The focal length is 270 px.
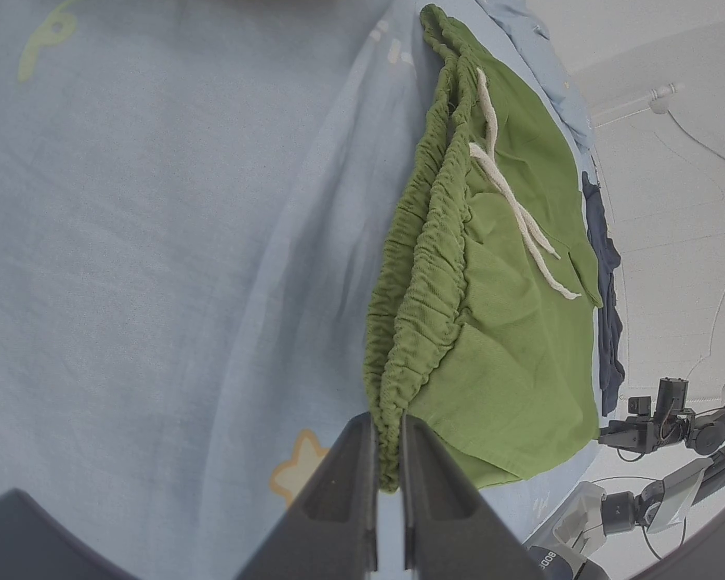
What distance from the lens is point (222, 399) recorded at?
0.080 metres

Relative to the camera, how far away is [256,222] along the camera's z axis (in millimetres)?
92

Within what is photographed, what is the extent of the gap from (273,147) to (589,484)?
737 mm

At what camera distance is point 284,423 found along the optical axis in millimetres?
91

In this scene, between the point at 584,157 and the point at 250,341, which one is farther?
the point at 584,157

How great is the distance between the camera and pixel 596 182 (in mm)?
791

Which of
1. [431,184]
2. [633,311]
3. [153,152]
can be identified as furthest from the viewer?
[633,311]

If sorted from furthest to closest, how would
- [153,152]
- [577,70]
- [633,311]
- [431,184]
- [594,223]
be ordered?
[577,70]
[633,311]
[594,223]
[431,184]
[153,152]

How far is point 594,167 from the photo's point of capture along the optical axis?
826 millimetres

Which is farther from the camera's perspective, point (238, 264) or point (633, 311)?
point (633, 311)

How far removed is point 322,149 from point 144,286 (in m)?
0.087

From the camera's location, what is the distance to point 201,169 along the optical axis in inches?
3.23

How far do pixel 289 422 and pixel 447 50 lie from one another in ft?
0.854

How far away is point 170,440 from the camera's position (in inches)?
2.70

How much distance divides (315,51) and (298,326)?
13.8 cm

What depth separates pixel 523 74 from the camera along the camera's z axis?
39.5cm

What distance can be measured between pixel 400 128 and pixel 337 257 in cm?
9.4

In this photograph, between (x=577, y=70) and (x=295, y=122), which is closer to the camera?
(x=295, y=122)

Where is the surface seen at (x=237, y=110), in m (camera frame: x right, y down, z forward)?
(-0.051, -0.070, 0.089)

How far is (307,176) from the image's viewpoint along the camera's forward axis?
10.5 centimetres

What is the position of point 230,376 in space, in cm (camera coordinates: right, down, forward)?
(-4.3, 2.8, 8.2)

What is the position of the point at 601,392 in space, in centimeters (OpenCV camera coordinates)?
(54.0, 24.4, 45.6)

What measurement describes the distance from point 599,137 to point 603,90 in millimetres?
453
